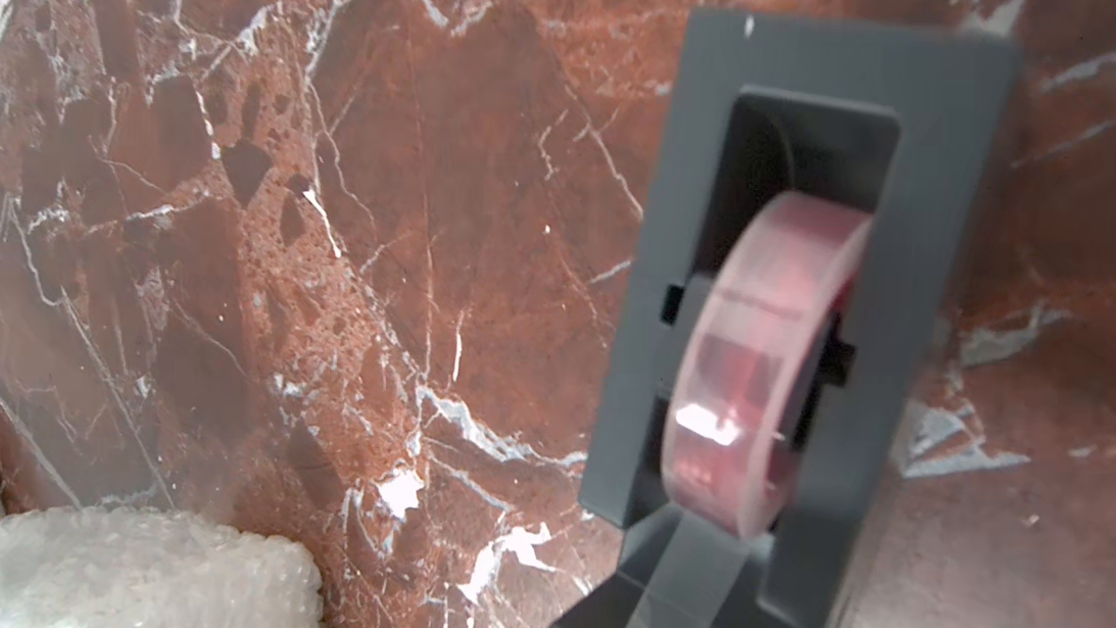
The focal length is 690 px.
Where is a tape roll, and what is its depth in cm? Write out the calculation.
Position in the image: (770, 309)
Edges: (689, 340), (810, 377)
Apparent size = √((810 − 689)² + (377 − 340)²) = 127 px
Actual size ≈ 1.6 cm
Distance from the camera = focal length × actual size / apparent size = 690 × 1.6 / 127 = 8.7 cm
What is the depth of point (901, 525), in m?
0.14
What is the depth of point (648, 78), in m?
0.17
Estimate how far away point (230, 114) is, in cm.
26.3
